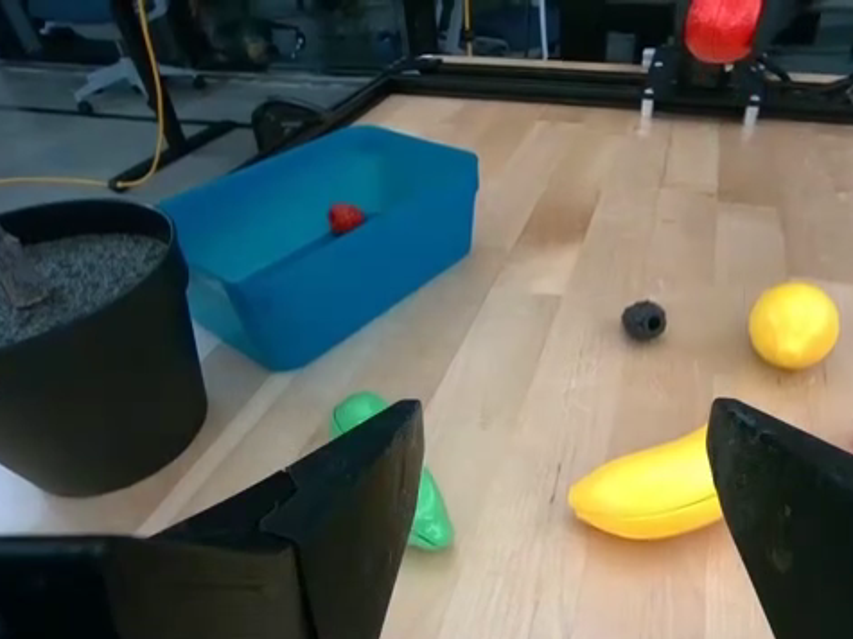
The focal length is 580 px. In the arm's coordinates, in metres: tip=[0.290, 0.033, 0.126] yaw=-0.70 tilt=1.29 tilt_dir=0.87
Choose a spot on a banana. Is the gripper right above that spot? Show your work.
Banana: at (645, 499)
Where the gripper would land: below the picture
Offset right in the picture ≈ 0.040 m
Offset up in the picture ≈ 0.065 m
Picture right, in the arm's axes = (cos(yaw), sin(yaw)) = (cos(-0.70), sin(-0.70)) = (0.765, -0.644)
Picture up, in the arm's axes = (-sin(yaw), cos(yaw)) = (0.644, 0.765)
Move = offset right × picture right + offset up × picture up = 0.040 × (0.765, -0.644) + 0.065 × (0.644, 0.765) = (0.072, 0.024) m
Goal = tip + move = (0.290, 0.033) + (0.072, 0.024) = (0.362, 0.057) m
Length of the move = √(0.072² + 0.024²) = 0.076 m
Lined up (within 0.02 m)? 0.076 ≥ 0.02, so no
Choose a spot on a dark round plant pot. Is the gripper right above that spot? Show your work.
Dark round plant pot: at (76, 402)
Where the gripper would land: below the picture
Offset right in the picture ≈ -0.178 m
Offset up in the picture ≈ 0.084 m
Picture right, in the arm's axes = (cos(yaw), sin(yaw)) = (cos(-0.70), sin(-0.70)) = (0.765, -0.644)
Picture up, in the arm's axes = (-sin(yaw), cos(yaw)) = (0.644, 0.765)
Move = offset right × picture right + offset up × picture up = -0.178 × (0.765, -0.644) + 0.084 × (0.644, 0.765) = (-0.082, 0.179) m
Goal = tip + move = (0.290, 0.033) + (-0.082, 0.179) = (0.208, 0.212) m
Length of the move = √((-0.082)² + 0.179²) = 0.197 m
Lined up (within 0.02 m)? 0.197 ≥ 0.02, so no
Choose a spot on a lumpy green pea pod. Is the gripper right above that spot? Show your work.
Lumpy green pea pod: at (430, 537)
Where the gripper would land: below the picture
Offset right in the picture ≈ -0.042 m
Offset up in the picture ≈ 0.056 m
Picture right, in the arm's axes = (cos(yaw), sin(yaw)) = (cos(-0.70), sin(-0.70)) = (0.765, -0.644)
Picture up, in the arm's axes = (-sin(yaw), cos(yaw)) = (0.644, 0.765)
Move = offset right × picture right + offset up × picture up = -0.042 × (0.765, -0.644) + 0.056 × (0.644, 0.765) = (0.004, 0.070) m
Goal = tip + move = (0.290, 0.033) + (0.004, 0.070) = (0.294, 0.103) m
Length of the move = √(0.004² + 0.070²) = 0.070 m
Lined up (within 0.02 m)? 0.070 ≥ 0.02, so no
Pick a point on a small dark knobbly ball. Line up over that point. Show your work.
Small dark knobbly ball: at (645, 320)
Where the gripper would land: below the picture
Offset right in the picture ≈ 0.063 m
Offset up in the picture ≈ 0.188 m
Picture right, in the arm's axes = (cos(yaw), sin(yaw)) = (cos(-0.70), sin(-0.70)) = (0.765, -0.644)
Picture up, in the arm's axes = (-sin(yaw), cos(yaw)) = (0.644, 0.765)
Move = offset right × picture right + offset up × picture up = 0.063 × (0.765, -0.644) + 0.188 × (0.644, 0.765) = (0.169, 0.103) m
Goal = tip + move = (0.290, 0.033) + (0.169, 0.103) = (0.459, 0.136) m
Length of the move = √(0.169² + 0.103²) = 0.198 m
Already lined up (within 0.02 m)? 0.198 ≥ 0.02, so no
